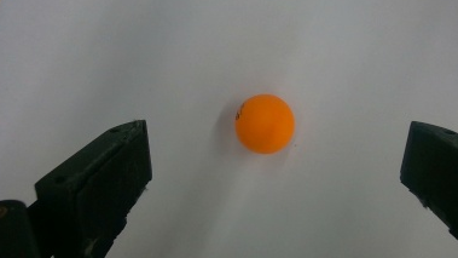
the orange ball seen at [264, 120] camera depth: 0.166 m
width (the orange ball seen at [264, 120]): 0.038 m
